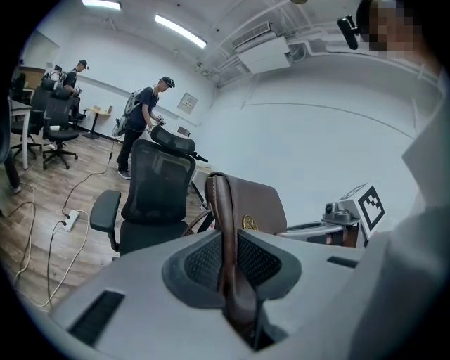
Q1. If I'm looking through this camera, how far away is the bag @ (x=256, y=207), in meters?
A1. 0.144m

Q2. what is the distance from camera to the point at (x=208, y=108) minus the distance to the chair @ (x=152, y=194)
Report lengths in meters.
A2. 2.427m

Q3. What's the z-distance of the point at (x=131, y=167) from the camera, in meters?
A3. 0.559m

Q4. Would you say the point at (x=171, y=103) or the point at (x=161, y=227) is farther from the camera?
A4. the point at (x=171, y=103)

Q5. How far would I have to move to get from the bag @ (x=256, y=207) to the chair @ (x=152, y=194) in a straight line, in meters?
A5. 0.762m

